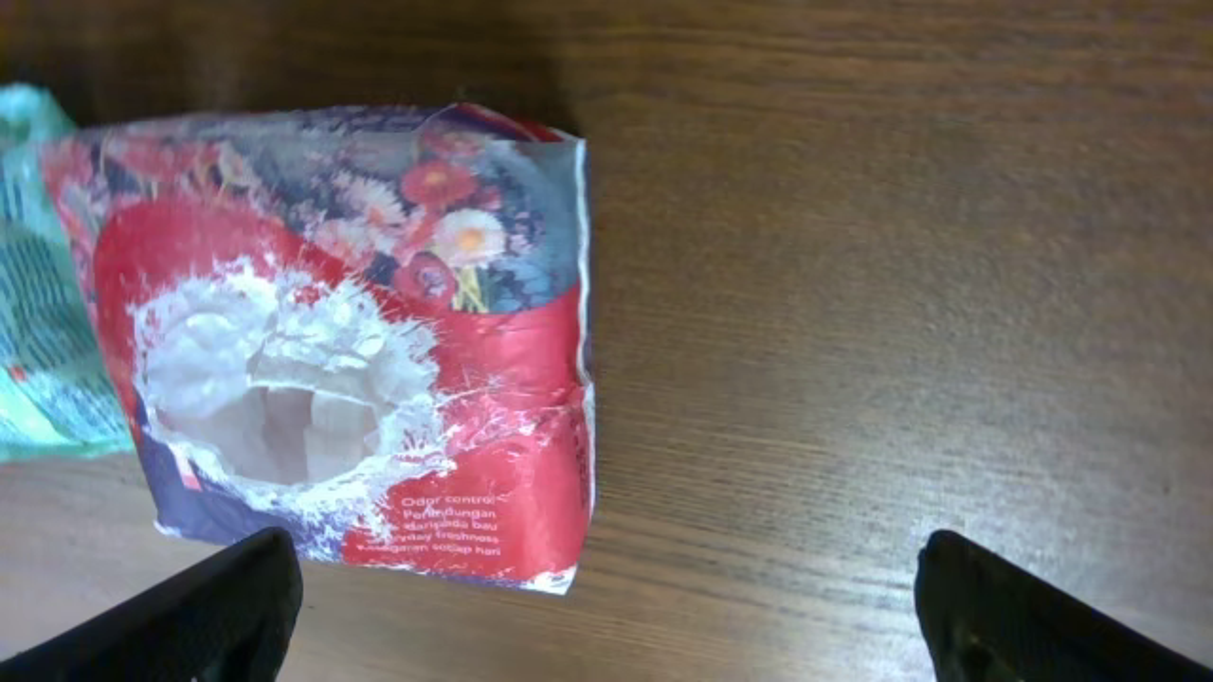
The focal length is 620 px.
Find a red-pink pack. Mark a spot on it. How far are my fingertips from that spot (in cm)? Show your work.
Where the fingertips would meet: pixel (599, 564), depth ≈ 9.5 cm
Red-pink pack: pixel (330, 254), depth ≈ 13.6 cm
Forward = object depth - fingertip depth = 13.6 - 9.5 = 4.1 cm
Right of the fingertips ≈ -6.0 cm
Down from the fingertips ≈ -5.4 cm
Total distance = √(forward² + right² + down²) = √(4.1² + (-6.0)² + (-5.4)²) = 9.1 cm
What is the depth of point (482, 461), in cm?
14.6
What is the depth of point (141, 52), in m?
0.19
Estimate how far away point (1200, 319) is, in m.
0.16
